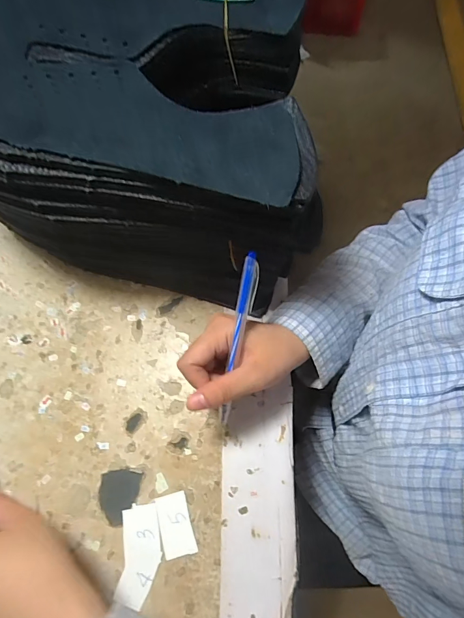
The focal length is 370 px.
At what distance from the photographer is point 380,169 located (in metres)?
1.622

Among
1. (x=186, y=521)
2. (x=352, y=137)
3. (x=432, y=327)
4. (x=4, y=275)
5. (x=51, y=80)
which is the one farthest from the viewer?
(x=352, y=137)

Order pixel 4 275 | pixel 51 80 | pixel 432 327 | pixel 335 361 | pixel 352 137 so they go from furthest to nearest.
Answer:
1. pixel 352 137
2. pixel 4 275
3. pixel 335 361
4. pixel 51 80
5. pixel 432 327

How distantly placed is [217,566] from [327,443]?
0.174 meters

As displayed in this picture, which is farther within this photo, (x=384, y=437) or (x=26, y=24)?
(x=26, y=24)

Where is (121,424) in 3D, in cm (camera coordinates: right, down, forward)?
(-9.7, 10.3, 32.7)

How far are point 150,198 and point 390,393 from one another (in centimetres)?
20.1

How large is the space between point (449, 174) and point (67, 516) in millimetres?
452

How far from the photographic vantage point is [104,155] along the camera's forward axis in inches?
8.93

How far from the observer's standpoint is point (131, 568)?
0.284 meters

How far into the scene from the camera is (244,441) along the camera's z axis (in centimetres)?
31.8

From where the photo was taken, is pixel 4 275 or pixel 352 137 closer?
pixel 4 275

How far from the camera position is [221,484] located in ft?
1.001

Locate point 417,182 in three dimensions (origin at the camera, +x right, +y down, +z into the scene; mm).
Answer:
(816, -550, 1649)

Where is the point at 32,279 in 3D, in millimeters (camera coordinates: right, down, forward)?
(-202, -29, 385)

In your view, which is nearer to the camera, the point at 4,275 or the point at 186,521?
the point at 186,521

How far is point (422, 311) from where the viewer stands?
23.0 centimetres

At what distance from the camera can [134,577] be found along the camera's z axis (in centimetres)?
28.2

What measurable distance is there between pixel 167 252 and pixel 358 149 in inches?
61.64

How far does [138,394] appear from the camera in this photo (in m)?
0.336

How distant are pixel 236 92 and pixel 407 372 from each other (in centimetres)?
26.0

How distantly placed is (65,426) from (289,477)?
0.655ft

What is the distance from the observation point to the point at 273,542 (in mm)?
288
